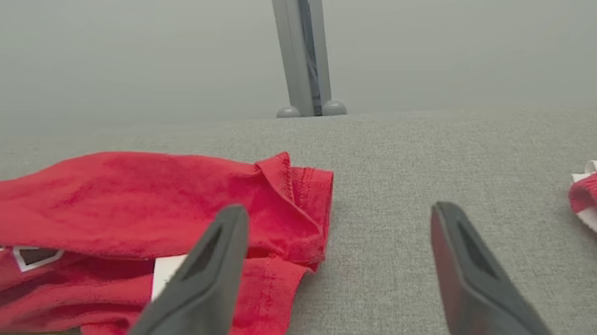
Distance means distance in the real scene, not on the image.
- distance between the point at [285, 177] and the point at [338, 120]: 0.193 m
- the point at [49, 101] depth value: 0.796 m
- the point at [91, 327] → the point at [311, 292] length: 0.108 m
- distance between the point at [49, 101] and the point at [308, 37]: 0.457 m
